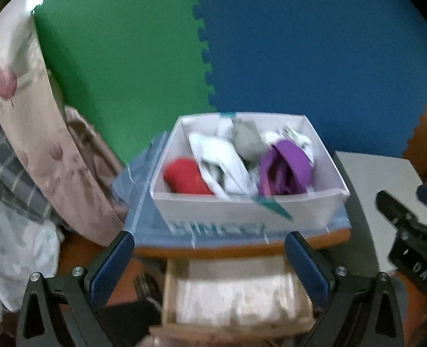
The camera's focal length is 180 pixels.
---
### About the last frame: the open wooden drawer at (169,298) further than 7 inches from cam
yes

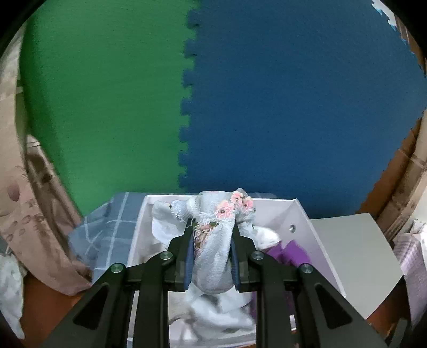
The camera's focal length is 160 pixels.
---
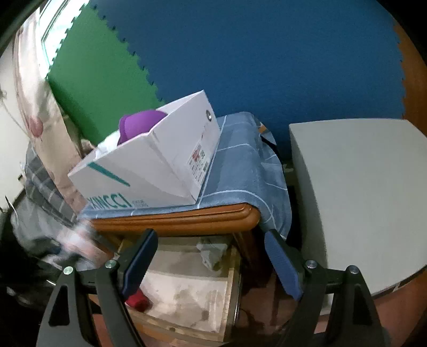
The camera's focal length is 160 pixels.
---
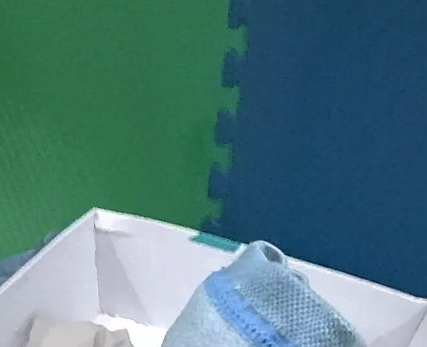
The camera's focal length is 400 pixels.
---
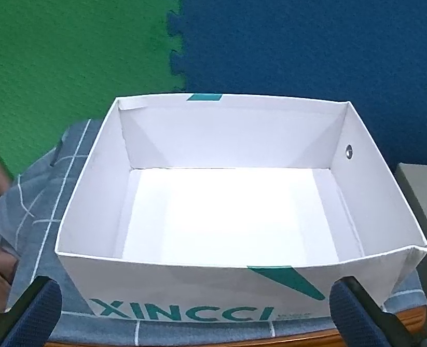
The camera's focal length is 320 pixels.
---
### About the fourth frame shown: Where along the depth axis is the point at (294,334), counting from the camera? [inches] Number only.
3.2

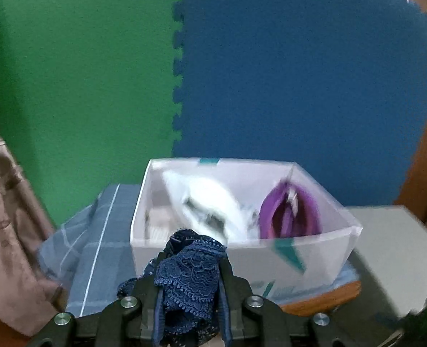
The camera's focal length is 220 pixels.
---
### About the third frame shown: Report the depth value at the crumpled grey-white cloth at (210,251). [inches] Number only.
14.0

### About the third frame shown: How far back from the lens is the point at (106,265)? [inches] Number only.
2.7

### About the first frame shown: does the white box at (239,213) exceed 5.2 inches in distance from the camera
yes

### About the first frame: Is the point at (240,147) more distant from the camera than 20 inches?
no

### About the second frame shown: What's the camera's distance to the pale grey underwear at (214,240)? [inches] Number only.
4.0

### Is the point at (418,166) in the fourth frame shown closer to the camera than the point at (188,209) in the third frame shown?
no

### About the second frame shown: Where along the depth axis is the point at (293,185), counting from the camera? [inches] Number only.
17.1

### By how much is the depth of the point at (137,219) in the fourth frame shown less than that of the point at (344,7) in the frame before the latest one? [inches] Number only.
7.3

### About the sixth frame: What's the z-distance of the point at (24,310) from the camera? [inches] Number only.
15.1

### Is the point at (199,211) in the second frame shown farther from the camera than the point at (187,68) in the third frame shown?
no

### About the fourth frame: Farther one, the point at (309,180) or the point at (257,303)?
point at (309,180)

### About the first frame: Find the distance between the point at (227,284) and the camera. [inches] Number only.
16.4

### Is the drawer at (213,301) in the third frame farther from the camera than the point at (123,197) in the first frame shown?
no

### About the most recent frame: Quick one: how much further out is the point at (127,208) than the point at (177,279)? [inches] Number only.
13.6

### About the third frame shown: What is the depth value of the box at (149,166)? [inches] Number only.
7.3

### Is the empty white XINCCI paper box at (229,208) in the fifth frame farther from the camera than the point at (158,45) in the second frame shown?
yes

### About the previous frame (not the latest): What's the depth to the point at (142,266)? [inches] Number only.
8.9

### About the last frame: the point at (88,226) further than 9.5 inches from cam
yes

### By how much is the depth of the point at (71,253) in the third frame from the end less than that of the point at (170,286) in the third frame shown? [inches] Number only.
2.0

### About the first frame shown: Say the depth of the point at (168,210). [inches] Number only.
10.0

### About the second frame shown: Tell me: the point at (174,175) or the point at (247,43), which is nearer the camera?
point at (247,43)

